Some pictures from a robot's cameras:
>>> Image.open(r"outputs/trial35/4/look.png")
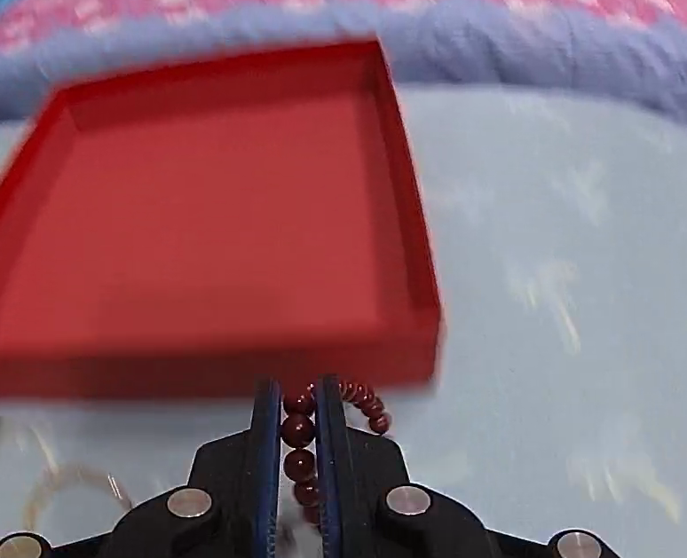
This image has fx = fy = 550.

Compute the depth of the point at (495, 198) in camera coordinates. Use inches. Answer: The depth is 12.0 inches.
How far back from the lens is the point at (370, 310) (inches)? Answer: Approximately 10.3 inches.
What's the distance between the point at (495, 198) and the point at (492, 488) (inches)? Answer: I'd say 6.6 inches.
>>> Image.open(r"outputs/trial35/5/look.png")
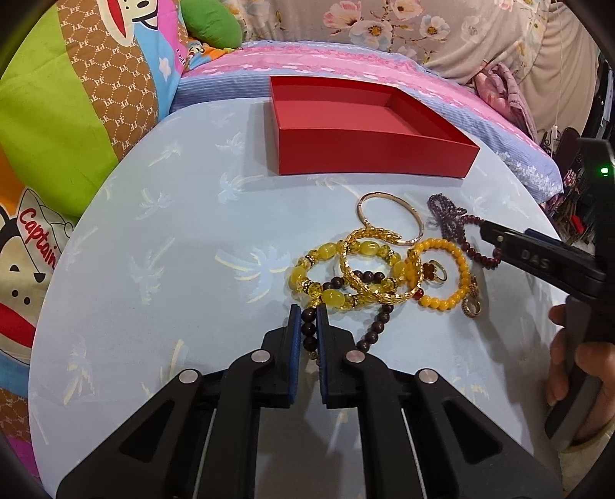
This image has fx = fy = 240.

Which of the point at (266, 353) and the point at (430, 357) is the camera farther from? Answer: The point at (430, 357) is more distant.
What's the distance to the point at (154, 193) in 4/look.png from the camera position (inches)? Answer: Close to 13.1 inches.
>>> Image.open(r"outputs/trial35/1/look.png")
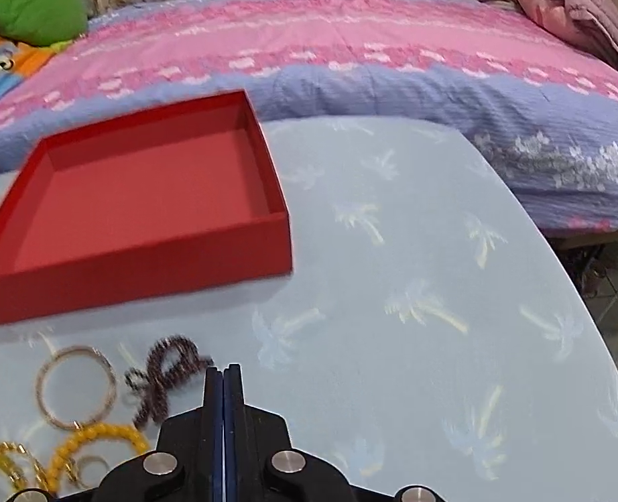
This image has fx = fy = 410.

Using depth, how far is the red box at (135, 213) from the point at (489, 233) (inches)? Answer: It comes to 11.9 inches.
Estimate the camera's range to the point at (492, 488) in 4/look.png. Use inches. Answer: Roughly 8.0 inches.
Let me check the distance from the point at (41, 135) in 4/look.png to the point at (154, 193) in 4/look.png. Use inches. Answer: Approximately 3.9 inches.
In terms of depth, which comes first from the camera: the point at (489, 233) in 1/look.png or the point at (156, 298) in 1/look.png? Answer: The point at (156, 298) in 1/look.png, it seems.
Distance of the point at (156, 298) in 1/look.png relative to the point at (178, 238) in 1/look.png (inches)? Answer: I'd say 2.3 inches.
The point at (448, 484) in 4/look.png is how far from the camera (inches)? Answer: The depth is 8.1 inches.
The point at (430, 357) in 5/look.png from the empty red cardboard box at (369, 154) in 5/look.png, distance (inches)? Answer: About 7.1 inches, straight-line.
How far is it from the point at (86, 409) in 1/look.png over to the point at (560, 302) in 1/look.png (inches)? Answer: Around 12.8 inches, point to point.
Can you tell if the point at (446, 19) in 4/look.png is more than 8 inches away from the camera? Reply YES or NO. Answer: YES.
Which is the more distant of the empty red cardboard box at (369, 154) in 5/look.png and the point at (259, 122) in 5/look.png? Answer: Looks like the point at (259, 122) in 5/look.png.
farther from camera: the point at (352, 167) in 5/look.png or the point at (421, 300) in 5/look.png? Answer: The point at (352, 167) in 5/look.png, I'd say.
